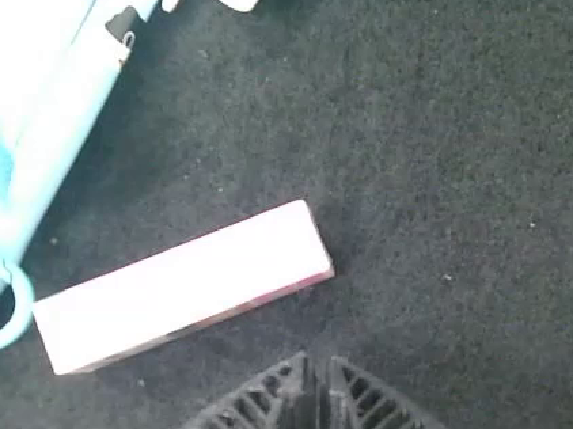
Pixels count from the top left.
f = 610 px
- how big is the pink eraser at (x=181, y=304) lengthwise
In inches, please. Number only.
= 2.7
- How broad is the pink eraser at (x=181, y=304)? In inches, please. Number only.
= 0.8
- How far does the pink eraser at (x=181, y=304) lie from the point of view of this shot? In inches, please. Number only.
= 5.7
